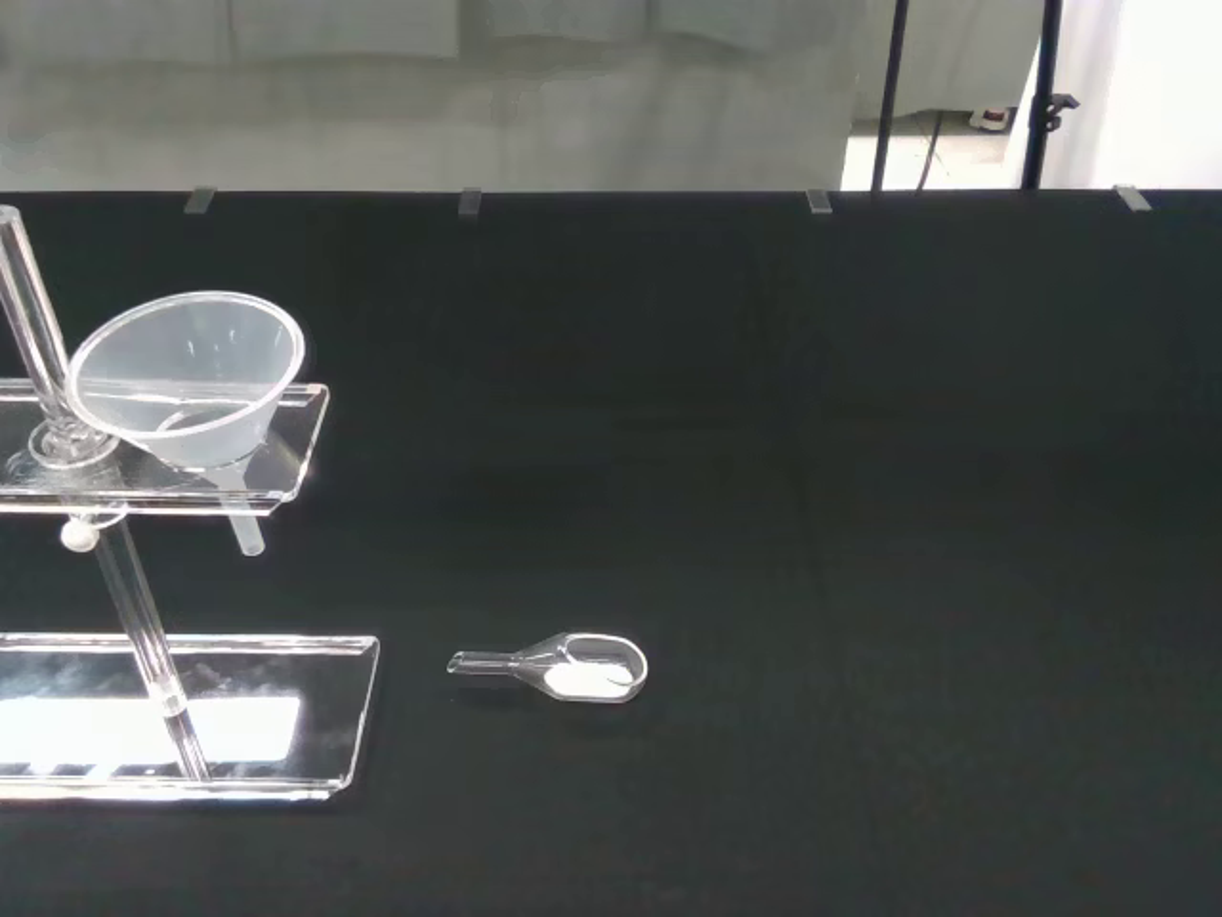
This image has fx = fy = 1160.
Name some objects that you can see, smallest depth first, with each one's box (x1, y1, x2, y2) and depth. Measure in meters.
- clear acrylic funnel stand: [0, 206, 378, 802]; 0.486 m
- white plastic funnel: [67, 290, 306, 554]; 0.488 m
- clear plastic scoop: [447, 632, 647, 703]; 0.626 m

